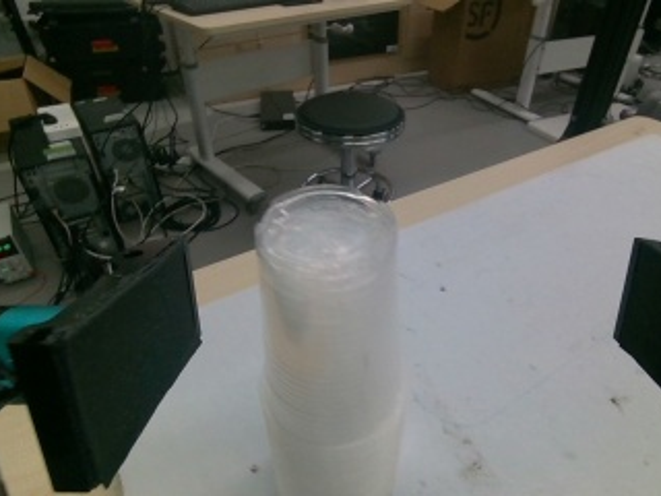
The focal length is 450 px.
Depth of the surface at (153, 58) from the viewer? 233 cm.
The surface at (240, 85) vs the surface at (52, 191), which is nearer the lens? The surface at (52, 191).
Measure the surface at (153, 58) to the surface at (63, 44), straight line. 39 cm.
From the camera's point of view, is the surface at (327, 261) or the surface at (376, 21) farther away? The surface at (376, 21).
Let me know whether the surface at (58, 58) is farther from the camera than 500 cm. Answer yes or no. No.
